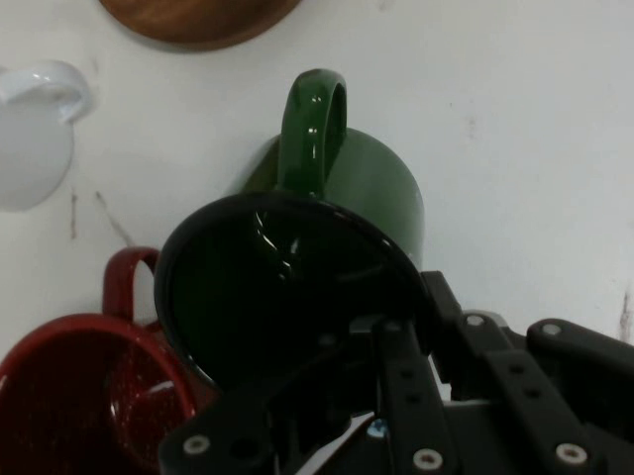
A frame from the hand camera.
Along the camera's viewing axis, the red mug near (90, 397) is 30.0 centimetres out.
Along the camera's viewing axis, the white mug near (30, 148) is 30.8 centimetres out.
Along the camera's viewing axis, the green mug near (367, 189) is 18.4 centimetres out.
